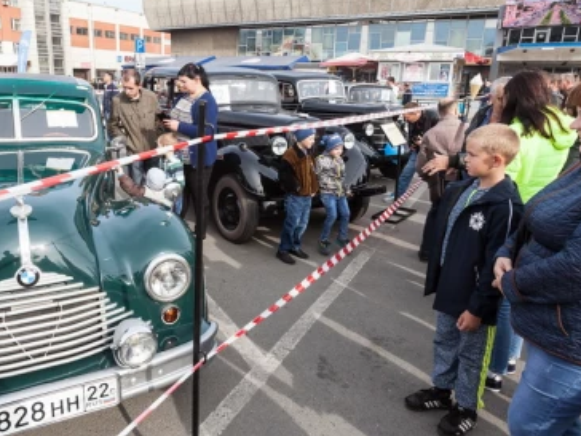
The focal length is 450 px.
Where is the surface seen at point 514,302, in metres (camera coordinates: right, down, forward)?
(0.87, 0.33, 1.92)

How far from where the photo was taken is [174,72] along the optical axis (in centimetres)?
775

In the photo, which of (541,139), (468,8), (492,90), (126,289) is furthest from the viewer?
(468,8)

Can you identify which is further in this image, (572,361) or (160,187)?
(160,187)

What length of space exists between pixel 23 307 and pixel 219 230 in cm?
363

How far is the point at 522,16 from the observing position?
2526 cm

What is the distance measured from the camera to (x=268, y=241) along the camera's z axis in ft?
17.7

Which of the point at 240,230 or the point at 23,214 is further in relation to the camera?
the point at 240,230

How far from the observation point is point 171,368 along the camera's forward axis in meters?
2.22

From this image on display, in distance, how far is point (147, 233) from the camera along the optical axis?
228 centimetres

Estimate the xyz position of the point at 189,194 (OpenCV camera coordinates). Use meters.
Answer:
(-1.31, -0.31, 5.59)

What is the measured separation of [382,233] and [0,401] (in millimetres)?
4778

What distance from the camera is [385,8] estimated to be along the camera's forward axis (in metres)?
31.7

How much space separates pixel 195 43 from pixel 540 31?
2824cm

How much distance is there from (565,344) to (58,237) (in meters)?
2.09

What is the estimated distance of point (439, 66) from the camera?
93.5 feet

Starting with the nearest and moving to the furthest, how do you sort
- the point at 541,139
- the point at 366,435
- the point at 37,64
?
the point at 366,435, the point at 541,139, the point at 37,64

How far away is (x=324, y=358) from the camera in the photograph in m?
3.24

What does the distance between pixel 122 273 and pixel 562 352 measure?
1831 mm

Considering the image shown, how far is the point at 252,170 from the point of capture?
485 cm

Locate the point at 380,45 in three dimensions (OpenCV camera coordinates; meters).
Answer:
(6.26, -12.32, 32.13)

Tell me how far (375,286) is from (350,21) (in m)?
32.6

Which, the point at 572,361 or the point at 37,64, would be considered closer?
the point at 572,361
